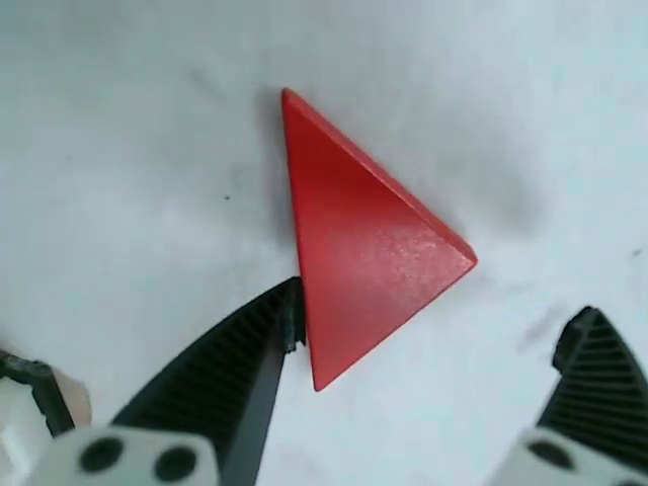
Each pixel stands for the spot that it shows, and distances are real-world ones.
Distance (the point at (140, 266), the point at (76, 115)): 4.6cm.
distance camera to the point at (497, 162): 12.6cm.
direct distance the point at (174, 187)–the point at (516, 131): 9.6cm.
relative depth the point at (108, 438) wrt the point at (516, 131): -4.8cm.
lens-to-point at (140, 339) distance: 15.3cm.
